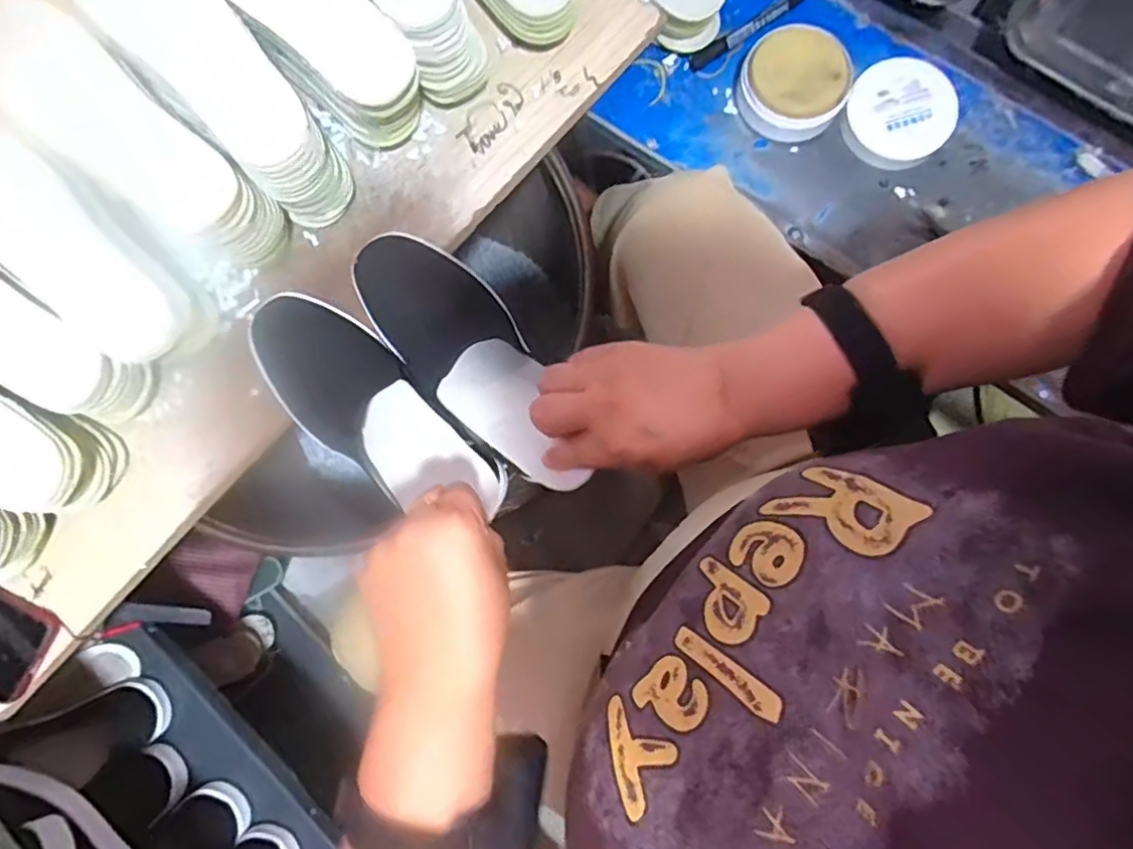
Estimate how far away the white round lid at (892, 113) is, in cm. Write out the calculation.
Edges: (841, 116), (959, 116)
Real size ≈ 11.6 cm
Size in pixels = 959 − 841 = 118 px
Focal length ≈ 610 px
Distance from the camera = focal length × real size ÷ size in pixels = 610 × 11.6 ÷ 118 = 60.0 cm
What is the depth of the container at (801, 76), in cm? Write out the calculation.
Edges: (794, 23), (794, 144)
Real size ≈ 11.9 cm
Size in pixels = 144 − 23 = 121 px
Distance from the camera = focal length × real size ÷ size in pixels = 610 × 11.9 ÷ 121 = 60.0 cm
